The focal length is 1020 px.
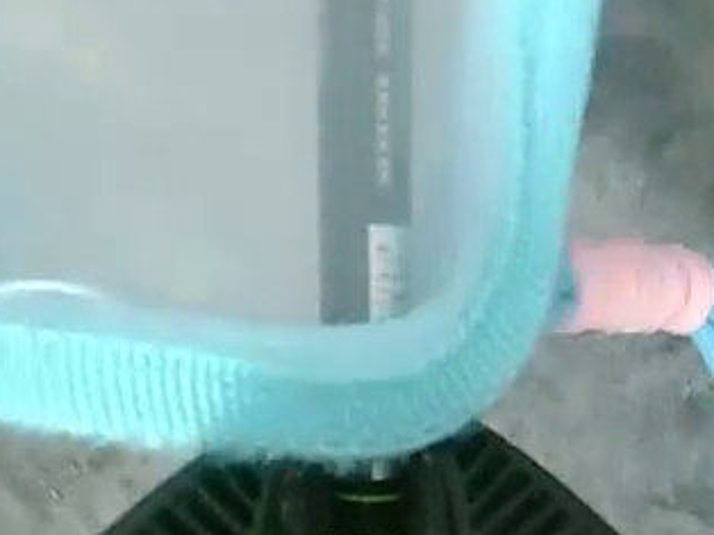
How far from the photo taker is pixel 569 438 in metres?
0.22

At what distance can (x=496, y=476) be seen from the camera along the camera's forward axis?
0.11 metres

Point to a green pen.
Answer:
[362,158]

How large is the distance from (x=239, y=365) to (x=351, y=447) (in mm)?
16

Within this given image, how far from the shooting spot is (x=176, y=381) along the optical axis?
11.6 centimetres

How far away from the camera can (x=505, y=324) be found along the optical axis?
0.382 ft

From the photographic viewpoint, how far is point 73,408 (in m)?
0.12

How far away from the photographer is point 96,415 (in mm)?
123

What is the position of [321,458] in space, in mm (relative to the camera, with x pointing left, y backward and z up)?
(4, -119, -22)

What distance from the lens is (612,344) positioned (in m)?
0.21

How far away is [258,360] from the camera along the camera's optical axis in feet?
0.38

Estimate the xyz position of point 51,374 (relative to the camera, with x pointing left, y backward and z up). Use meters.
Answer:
(0.036, -0.124, -0.013)
